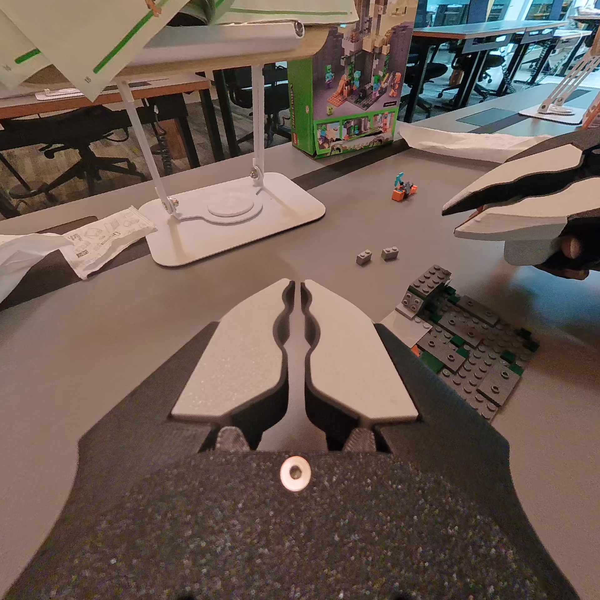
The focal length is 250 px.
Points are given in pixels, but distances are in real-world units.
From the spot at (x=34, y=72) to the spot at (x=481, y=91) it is 206 inches.
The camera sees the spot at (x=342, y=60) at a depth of 16 inches.
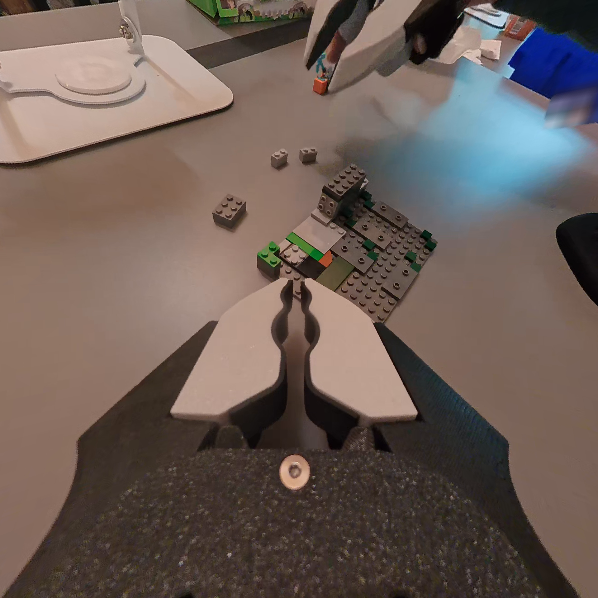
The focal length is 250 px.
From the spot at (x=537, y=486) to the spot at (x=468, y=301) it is 5 inches.
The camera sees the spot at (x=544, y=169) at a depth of 12 inches.
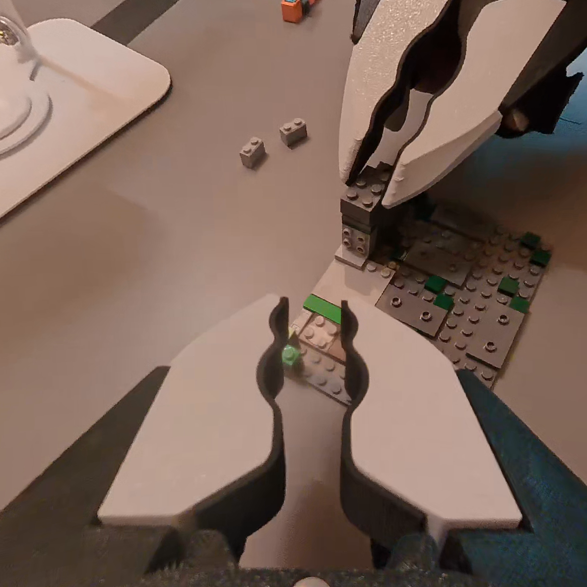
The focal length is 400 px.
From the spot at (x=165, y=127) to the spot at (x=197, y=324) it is 6 inches.
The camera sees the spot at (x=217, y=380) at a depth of 4 inches.
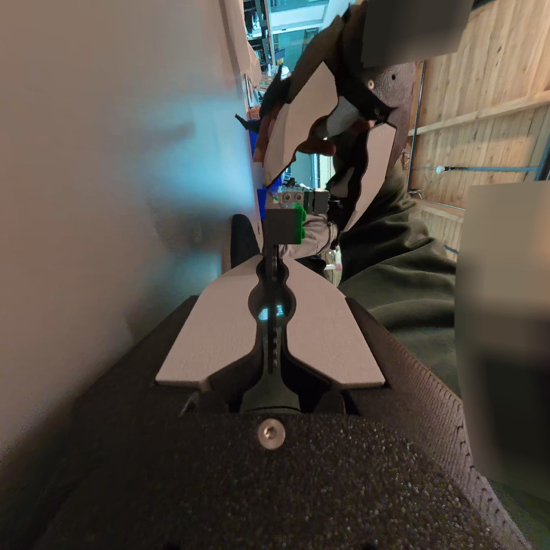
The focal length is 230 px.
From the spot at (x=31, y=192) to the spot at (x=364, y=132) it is 8 inches.
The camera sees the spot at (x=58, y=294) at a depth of 3 inches.
